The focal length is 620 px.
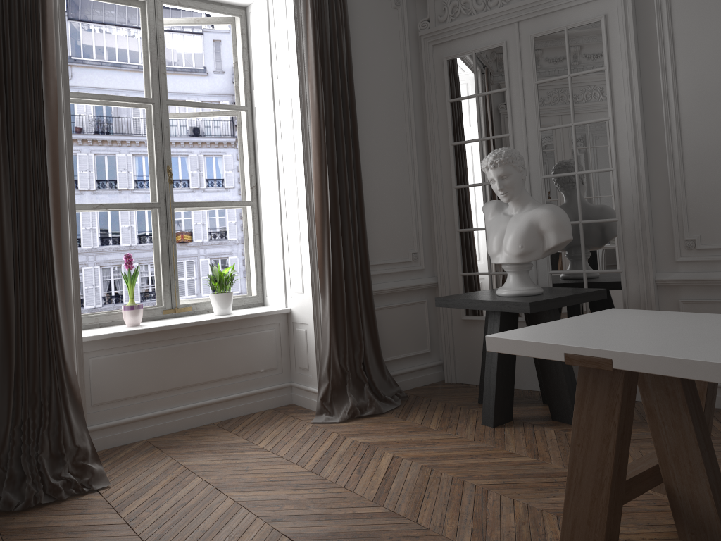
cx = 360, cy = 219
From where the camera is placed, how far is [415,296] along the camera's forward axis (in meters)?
4.84

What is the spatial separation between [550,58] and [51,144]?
3.20 metres

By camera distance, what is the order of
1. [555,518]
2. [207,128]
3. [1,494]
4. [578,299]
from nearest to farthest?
[555,518] < [1,494] < [578,299] < [207,128]

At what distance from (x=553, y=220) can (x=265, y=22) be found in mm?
2542

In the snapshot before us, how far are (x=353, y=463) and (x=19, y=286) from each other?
1.94 meters

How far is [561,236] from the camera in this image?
3.68 meters

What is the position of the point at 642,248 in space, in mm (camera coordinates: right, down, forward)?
(1788, 180, 3946)

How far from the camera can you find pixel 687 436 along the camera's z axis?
221 centimetres

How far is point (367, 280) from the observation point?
14.4ft

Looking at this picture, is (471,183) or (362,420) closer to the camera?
(362,420)

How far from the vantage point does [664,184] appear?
3941 mm

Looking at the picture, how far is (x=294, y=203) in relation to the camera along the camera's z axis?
14.5ft

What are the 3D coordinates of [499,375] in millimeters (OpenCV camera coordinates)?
(830, 930, 3716)

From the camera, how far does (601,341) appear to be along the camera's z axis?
216cm

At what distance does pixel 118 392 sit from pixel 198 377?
20.3 inches

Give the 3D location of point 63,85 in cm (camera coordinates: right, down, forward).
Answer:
(-162, -73, 338)

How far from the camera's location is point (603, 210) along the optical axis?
13.5ft

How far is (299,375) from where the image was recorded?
4.44 meters

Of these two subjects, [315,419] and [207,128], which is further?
[207,128]

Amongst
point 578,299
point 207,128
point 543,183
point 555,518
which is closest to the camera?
point 555,518

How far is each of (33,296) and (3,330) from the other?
208mm

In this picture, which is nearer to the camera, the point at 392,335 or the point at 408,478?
the point at 408,478

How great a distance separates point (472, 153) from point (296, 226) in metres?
1.44
